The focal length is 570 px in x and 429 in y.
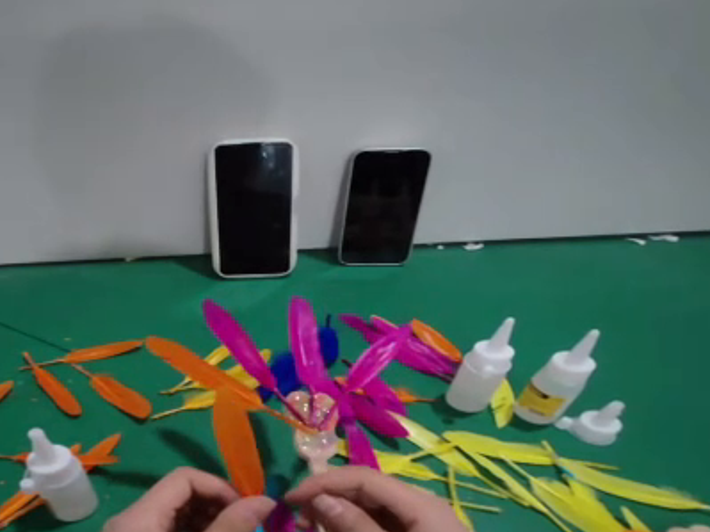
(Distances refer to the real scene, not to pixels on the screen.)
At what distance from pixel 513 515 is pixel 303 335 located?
189 mm

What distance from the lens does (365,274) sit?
62.0cm

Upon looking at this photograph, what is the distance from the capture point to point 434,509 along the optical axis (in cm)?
24.4

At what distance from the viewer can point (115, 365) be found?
1.419ft

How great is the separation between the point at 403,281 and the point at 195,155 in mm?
256

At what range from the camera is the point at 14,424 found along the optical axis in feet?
1.159

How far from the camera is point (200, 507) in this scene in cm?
23.6

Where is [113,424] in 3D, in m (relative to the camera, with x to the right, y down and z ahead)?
(-0.167, 0.146, 0.366)

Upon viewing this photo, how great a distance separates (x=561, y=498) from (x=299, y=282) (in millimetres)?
335

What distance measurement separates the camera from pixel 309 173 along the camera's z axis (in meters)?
0.588

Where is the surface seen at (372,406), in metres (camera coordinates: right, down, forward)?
(0.014, 0.134, 0.417)

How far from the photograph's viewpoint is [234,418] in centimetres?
23.1

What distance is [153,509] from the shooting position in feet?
0.674

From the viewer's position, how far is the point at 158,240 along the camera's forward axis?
575 mm

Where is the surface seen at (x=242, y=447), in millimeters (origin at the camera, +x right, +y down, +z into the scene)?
(-45, 101, 228)
